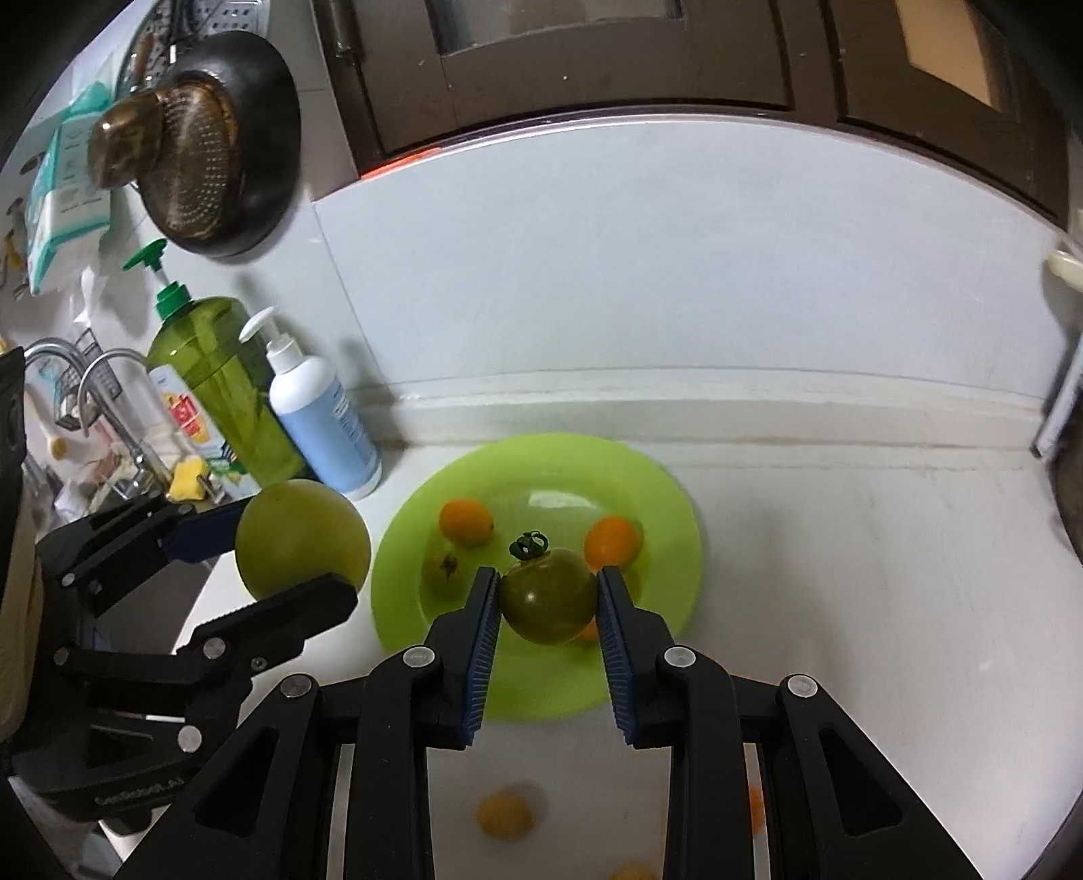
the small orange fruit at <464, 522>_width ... 3.8 cm.
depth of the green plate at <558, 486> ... 31.8 cm.
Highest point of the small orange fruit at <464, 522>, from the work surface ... 3.5 cm.
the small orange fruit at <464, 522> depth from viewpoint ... 27.9 cm.
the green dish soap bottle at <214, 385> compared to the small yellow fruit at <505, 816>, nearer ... The small yellow fruit.
